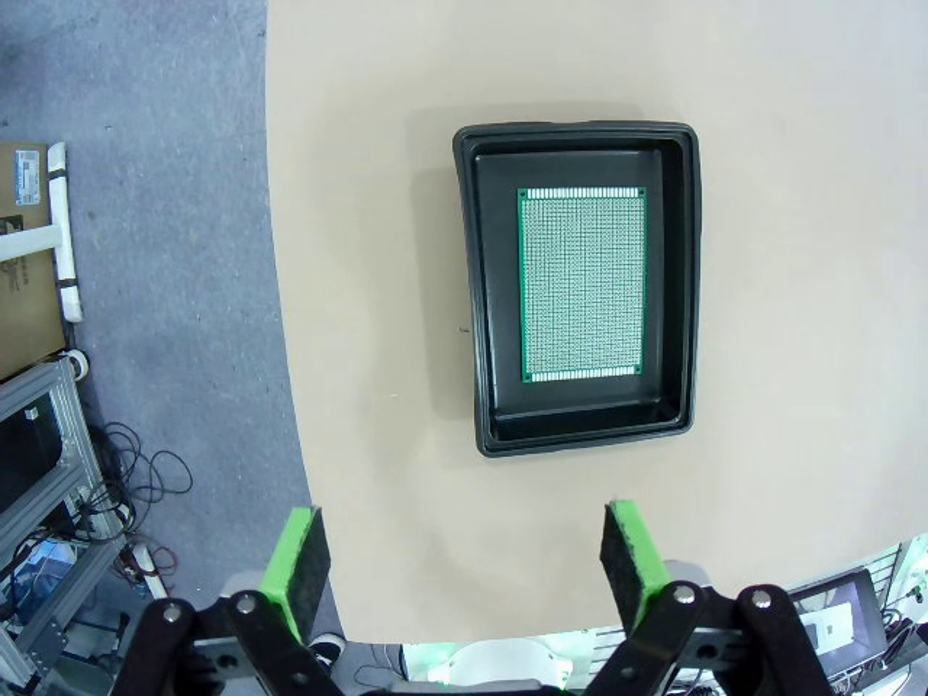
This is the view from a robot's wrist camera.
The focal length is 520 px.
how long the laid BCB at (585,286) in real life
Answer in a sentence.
A ruler laid along the laid BCB at (585,286) would read about 11.9 centimetres.

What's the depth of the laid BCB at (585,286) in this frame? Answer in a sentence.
The laid BCB at (585,286) lies at roughly 31.2 centimetres from the camera.

